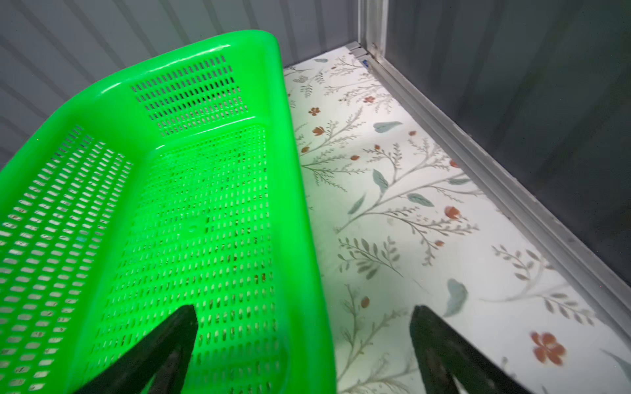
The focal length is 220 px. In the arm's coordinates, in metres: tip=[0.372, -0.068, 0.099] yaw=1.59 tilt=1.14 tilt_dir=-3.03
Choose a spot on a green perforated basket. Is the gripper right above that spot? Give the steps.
Green perforated basket: at (154, 209)
Where the gripper would land: (301, 318)
Offset right in the image: about -0.197 m
Offset up in the image: about 0.131 m
Image right, in the arm's axes = (cos(yaw), sin(yaw)) = (cos(1.59), sin(1.59)) = (-0.019, 1.000)
Image up, in the arm's axes = (-sin(yaw), cos(yaw)) = (-1.000, -0.019)
Move = offset right * image right + offset up * image up = -0.197 * (-0.019, 1.000) + 0.131 * (-1.000, -0.019) = (-0.127, -0.199) m
Goal = tip + move = (0.372, -0.068) + (-0.127, -0.199) = (0.245, -0.267) m
Length of the move = sqrt((-0.127)^2 + (-0.199)^2) = 0.236 m
Lined up (within 0.02 m)? 0.236 >= 0.02, so no
